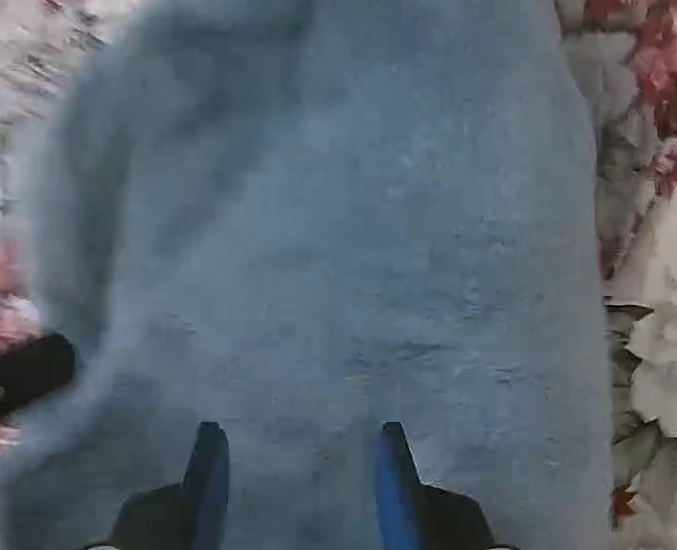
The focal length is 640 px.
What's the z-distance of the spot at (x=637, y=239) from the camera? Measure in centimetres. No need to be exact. Somewhere near 21 cm.
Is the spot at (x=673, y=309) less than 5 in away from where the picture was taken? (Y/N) N.
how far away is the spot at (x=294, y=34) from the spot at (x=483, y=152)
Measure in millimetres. Looks like 70 mm.
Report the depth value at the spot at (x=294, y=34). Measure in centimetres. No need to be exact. I'd estimate 19 cm.
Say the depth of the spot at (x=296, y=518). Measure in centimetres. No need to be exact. Around 16 cm.
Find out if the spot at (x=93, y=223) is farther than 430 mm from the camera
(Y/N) N.
